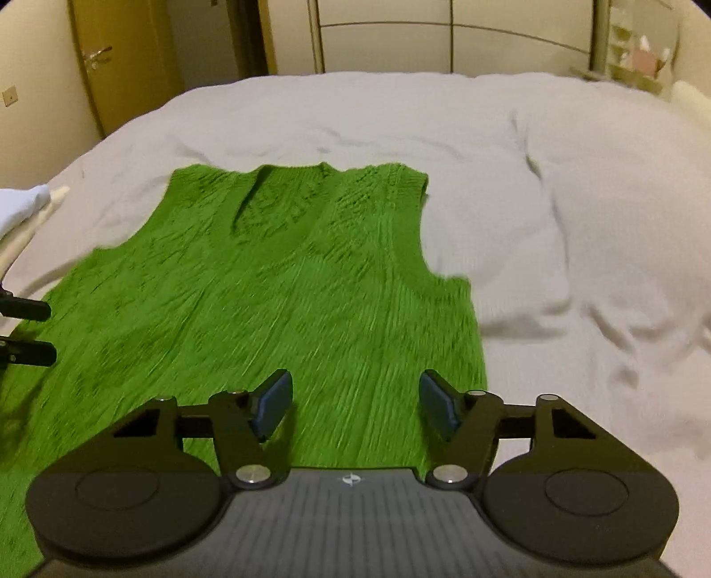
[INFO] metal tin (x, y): Metal tin not found
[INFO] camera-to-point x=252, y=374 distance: 18.1 cm
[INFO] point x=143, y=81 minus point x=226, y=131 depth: 85.2 cm
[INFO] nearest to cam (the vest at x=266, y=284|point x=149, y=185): The vest at x=266, y=284
